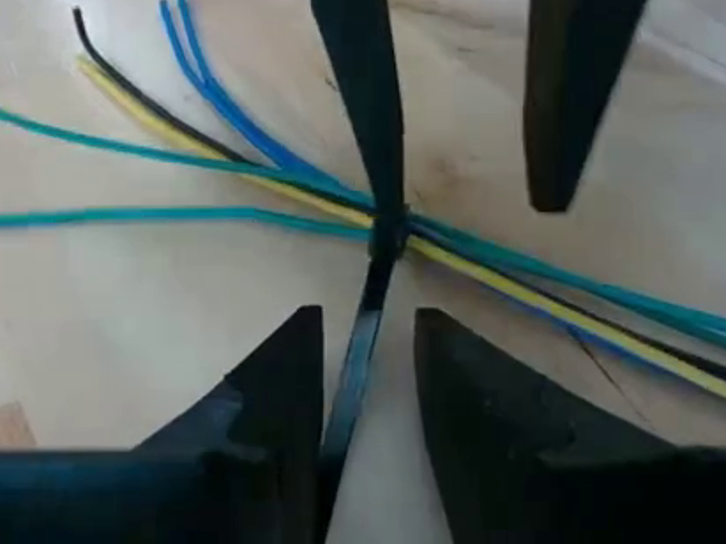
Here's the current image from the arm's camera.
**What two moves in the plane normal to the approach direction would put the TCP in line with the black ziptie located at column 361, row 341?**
left 0.1 cm, then down 0.8 cm

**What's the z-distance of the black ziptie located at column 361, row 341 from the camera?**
about 12.0 cm

